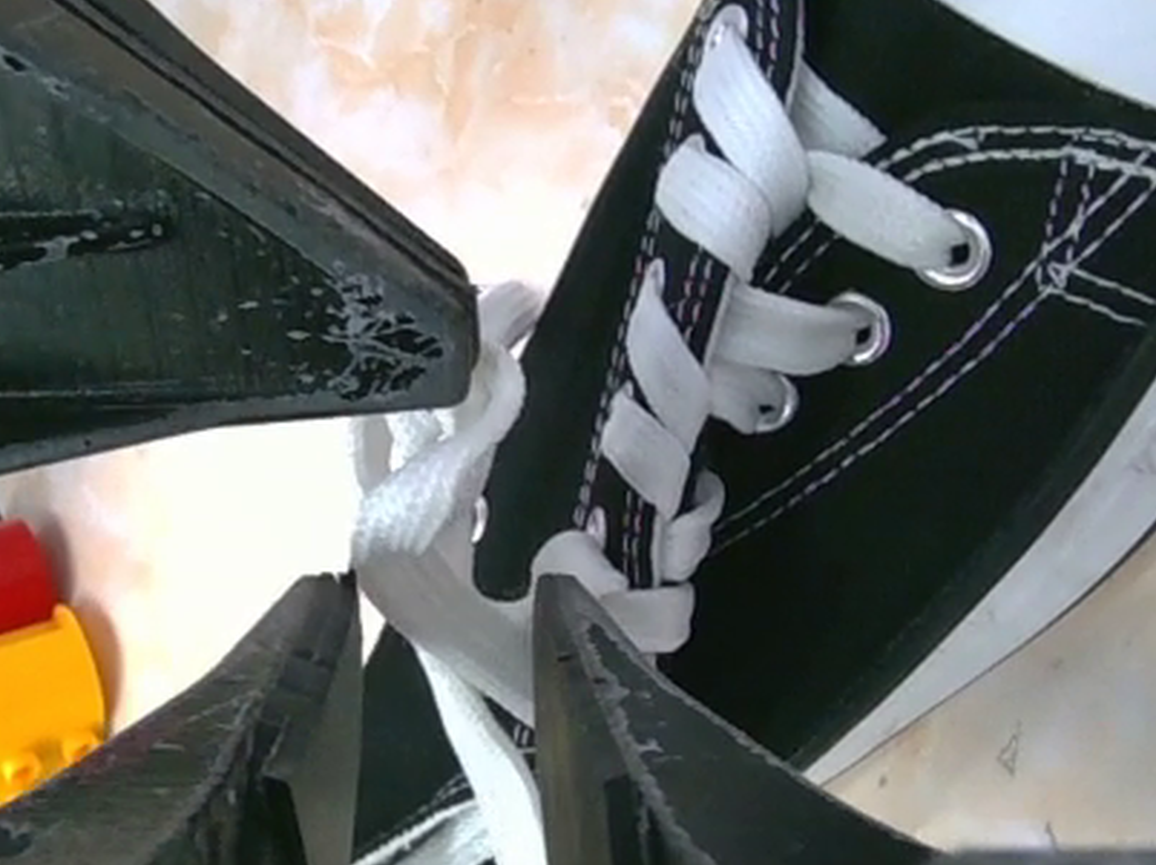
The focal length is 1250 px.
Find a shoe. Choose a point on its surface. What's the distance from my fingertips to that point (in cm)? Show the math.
Where the fingertips would meet: at (438, 603), depth ≈ 14.9 cm
Shoe: at (984, 222), depth ≈ 14.2 cm
Ahead = object depth - fingertip depth = 14.2 - 14.9 = -0.7 cm
Right of the fingertips ≈ 6.3 cm
Down from the fingertips ≈ -4.4 cm
Straight-line distance = √(ahead² + right² + down²) = √((-0.7)² + 6.3² + (-4.4)²) = 7.7 cm
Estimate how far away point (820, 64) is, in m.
0.15
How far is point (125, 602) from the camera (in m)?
0.34
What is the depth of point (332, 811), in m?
0.12
